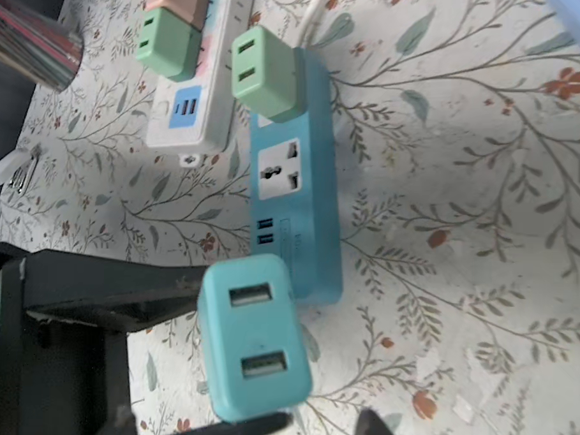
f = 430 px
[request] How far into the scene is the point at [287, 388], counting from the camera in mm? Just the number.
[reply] 118
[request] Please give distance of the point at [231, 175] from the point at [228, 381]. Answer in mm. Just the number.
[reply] 246
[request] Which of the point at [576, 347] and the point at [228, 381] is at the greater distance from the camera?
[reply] point at [576, 347]
